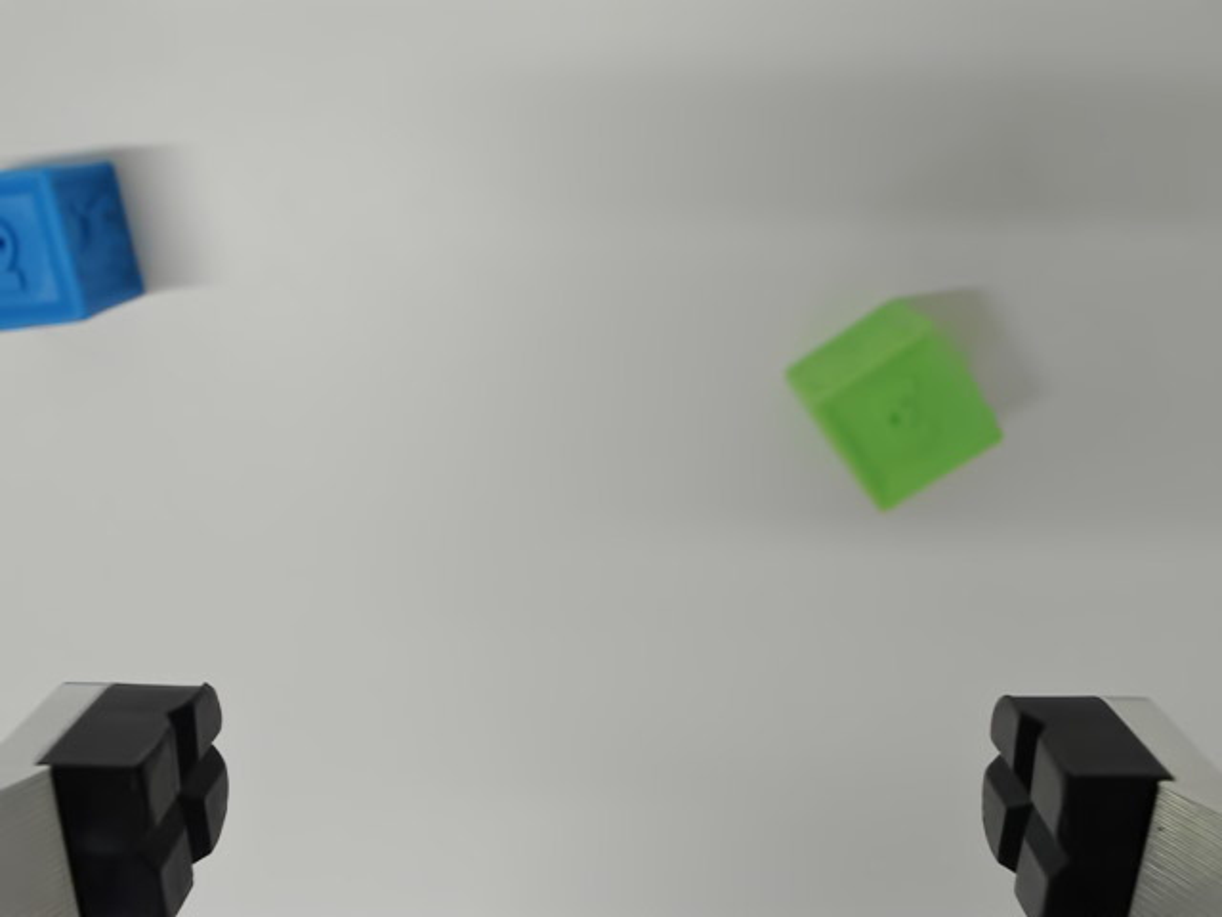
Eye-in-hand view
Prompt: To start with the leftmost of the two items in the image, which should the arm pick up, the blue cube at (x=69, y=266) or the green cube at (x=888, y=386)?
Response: The blue cube

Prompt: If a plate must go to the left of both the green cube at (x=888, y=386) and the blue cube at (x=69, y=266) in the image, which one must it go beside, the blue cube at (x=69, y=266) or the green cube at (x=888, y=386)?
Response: The blue cube

